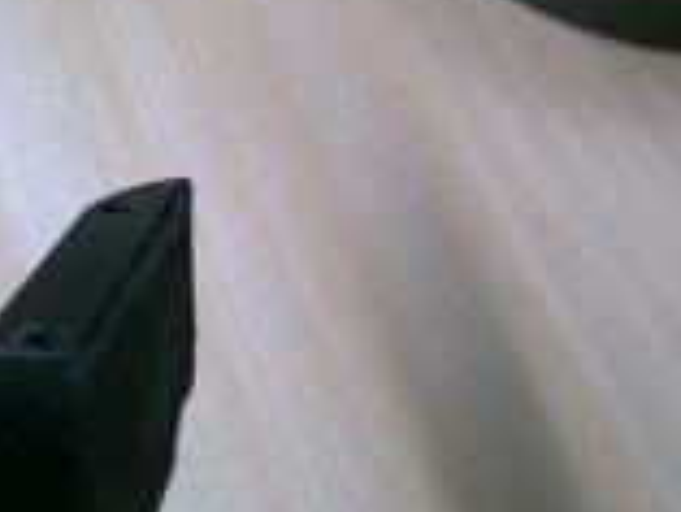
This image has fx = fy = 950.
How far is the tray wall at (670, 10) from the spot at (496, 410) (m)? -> 0.072
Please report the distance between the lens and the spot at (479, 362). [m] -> 0.162
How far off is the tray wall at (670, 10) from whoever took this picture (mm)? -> 152
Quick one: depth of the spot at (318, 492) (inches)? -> 6.3
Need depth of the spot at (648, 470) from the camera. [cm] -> 15.5
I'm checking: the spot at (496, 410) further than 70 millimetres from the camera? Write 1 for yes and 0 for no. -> 1
